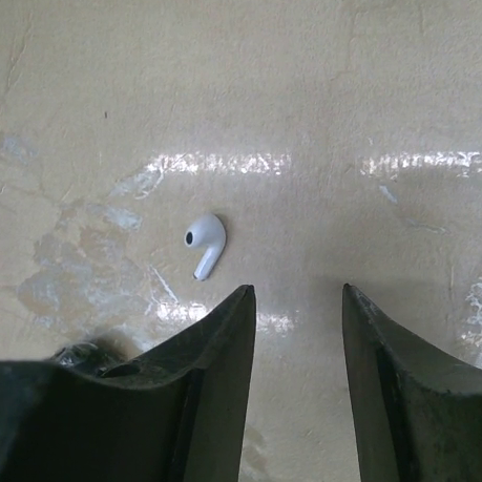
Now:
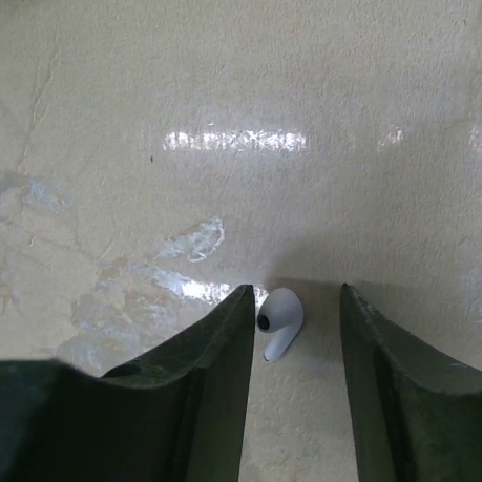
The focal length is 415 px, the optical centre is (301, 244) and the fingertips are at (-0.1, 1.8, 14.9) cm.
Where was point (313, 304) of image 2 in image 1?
[233, 228]
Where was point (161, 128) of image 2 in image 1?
[114, 88]
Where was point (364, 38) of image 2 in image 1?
[270, 12]
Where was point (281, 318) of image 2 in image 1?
[205, 235]
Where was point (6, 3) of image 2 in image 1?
out of view
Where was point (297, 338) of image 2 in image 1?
[221, 259]
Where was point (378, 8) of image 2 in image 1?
out of view
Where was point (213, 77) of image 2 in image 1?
[155, 45]
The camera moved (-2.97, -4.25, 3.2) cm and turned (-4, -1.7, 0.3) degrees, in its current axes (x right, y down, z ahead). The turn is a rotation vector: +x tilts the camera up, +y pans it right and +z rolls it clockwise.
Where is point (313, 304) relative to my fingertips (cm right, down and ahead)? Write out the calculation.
Match in image 1: (233, 228)
Lens distortion: small
Corrected for the turn = (233, 228) rotated by (4, 1.7, -0.3) degrees = (245, 199)
Parallax in y = 199 - 304 = -105 px
Pixels from centre = 199 - 244 = -45 px
Depth = (focal length · move down - pixels from centre · move ahead) / parallax = (415 · (-4.25) - (-45) · 3.2) / (-105) = (-1763.75 - (-144)) / (-105) = -1619.75 / (-105) = 15.4 cm
Right of the camera = (x - centre x) · depth / focal length = (313 - 301) · 15.4 / 415 = 0.4 cm
Down from the camera = (y - centre y) · depth / focal length = (304 - 244) · 15.4 / 415 = 2.2 cm
Offset = (right, down, depth) - fingertips = (0.4, 2.2, 15.4) - (-0.1, 1.8, 14.9) = (0.5, 0.4, 0.5) cm
Between the fingers? yes
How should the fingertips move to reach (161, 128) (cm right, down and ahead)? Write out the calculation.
Match in image 1: (114, 88)
Lens distortion: small
Corrected for the turn = (114, 88) rotated by (4, 1.7, -0.3) degrees = (123, 57)
Parallax in y = 57 - 128 = -71 px
Pixels from centre = 57 - 244 = -187 px
Depth = (focal length · move down - pixels from centre · move ahead) / parallax = (415 · (-4.25) - (-187) · 3.2) / (-71) = (-1763.75 - (-598.4)) / (-71) = -1165.35 / (-71) = 16.4 cm
Right of the camera = (x - centre x) · depth / focal length = (161 - 301) · 16.4 / 415 = -5.5 cm
Down from the camera = (y - centre y) · depth / focal length = (128 - 244) · 16.4 / 415 = -4.6 cm
Offset = (right, down, depth) - fingertips = (-5.5, -4.6, 16.4) - (-0.1, 1.8, 14.9) = (-5.4, -6.4, 1.5) cm
Between the fingers? no
